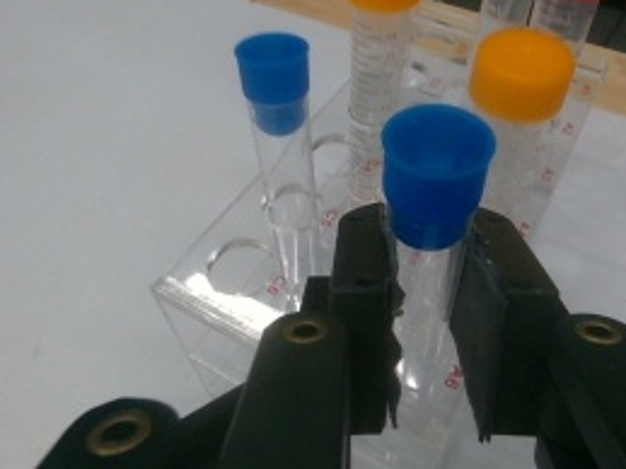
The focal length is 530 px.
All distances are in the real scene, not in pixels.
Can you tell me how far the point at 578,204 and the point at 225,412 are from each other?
0.712 ft

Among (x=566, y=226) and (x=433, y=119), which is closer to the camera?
(x=433, y=119)

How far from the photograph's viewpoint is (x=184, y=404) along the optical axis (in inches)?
7.44

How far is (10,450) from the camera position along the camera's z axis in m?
0.185

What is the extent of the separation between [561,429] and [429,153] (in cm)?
4.2

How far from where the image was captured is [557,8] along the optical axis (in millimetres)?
130

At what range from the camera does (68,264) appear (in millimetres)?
230

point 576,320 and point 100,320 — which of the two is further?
point 100,320

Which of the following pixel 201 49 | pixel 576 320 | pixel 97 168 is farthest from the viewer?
pixel 201 49

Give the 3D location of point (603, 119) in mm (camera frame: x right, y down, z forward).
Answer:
(158, -62, 269)

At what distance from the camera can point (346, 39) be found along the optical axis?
32.1 centimetres

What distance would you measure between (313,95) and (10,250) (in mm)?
161

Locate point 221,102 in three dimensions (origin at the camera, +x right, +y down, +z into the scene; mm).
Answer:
(-49, -72, 290)

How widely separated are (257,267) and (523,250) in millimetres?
74

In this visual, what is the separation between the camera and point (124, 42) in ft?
1.084

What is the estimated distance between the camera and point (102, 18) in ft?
1.147

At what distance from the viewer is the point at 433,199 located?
69 millimetres

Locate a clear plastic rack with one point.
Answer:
(223,296)

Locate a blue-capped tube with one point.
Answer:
(438, 168)
